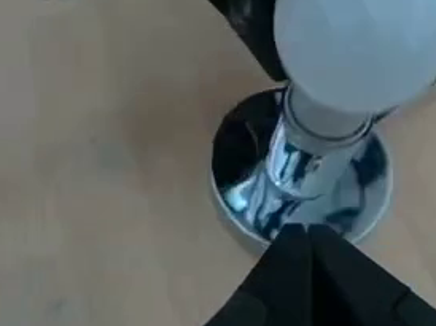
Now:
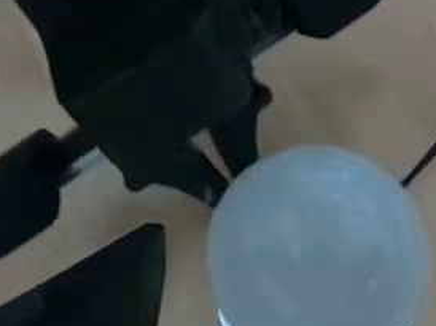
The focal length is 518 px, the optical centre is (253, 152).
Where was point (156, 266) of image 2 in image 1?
on the gripper
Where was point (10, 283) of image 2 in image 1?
[6, 125]
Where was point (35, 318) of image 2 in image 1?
on the gripper
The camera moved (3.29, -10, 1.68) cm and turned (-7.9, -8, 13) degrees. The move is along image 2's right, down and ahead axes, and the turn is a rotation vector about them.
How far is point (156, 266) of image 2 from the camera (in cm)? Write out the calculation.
In image 1: it moves with the camera, so can't triangulate
Depth by eye: about 9.9 cm
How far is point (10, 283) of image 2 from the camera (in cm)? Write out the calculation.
In image 1: (6, 125)
Lens distortion: small
With the camera's turn undone = (6, 125) rotated by (7.9, 8, -13) degrees = (80, 103)
Parallax in y = 103 - 283 = -180 px
Pixels from centre = 103 - 152 = -49 px
Depth = (focal length * move down - pixels from centre * move ahead) / parallax = (518 * (-10) - (-49) * 1.68) / (-180) = (-5180 - (-82.32)) / (-180) = -5097.68 / (-180) = 28.3 cm
